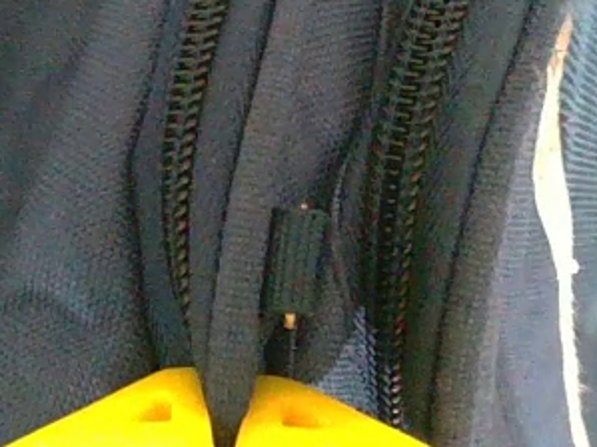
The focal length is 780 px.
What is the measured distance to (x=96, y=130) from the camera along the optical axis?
0.10 m

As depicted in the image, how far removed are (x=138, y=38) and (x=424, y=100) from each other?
1.41 inches

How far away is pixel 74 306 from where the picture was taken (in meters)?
0.10

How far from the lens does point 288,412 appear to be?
83mm

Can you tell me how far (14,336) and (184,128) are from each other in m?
0.03

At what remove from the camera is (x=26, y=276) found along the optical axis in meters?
0.09

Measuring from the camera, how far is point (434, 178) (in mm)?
96

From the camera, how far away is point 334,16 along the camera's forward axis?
0.09 metres

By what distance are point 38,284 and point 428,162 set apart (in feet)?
0.16

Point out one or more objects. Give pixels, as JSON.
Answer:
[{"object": "student bag", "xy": [42, 98]}]

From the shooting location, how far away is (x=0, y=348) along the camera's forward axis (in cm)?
9.5

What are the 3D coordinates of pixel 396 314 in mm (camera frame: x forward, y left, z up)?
(100, -12, -11)

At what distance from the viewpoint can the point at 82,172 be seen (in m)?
0.10

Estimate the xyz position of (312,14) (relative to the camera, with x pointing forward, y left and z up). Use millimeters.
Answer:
(91, -2, 25)

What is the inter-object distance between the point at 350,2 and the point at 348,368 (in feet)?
0.15
